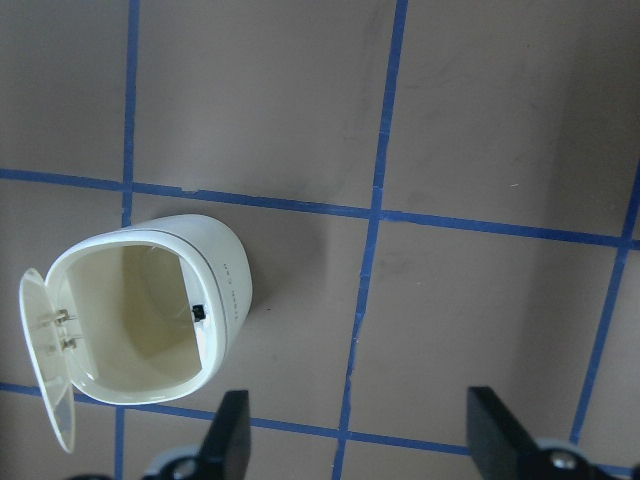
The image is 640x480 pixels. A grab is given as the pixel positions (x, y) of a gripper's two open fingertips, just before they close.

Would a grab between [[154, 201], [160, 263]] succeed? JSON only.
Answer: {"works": true}

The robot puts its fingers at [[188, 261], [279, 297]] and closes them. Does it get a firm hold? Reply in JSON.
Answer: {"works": false, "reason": "off_balance"}

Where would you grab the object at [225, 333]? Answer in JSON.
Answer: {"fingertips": [[167, 275], [258, 311]]}

